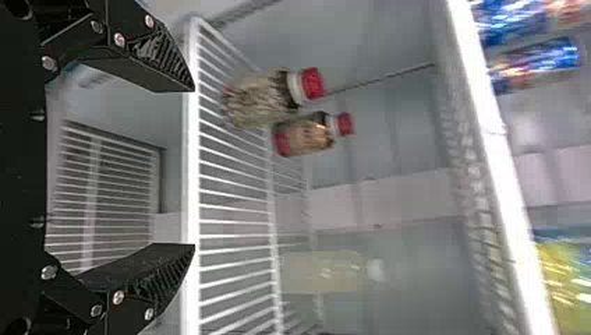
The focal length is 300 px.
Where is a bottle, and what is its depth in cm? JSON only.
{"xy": [304, 136], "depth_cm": 48.1}
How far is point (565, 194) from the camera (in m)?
0.450
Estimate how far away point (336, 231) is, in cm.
59.9
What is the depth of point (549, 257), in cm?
22.0
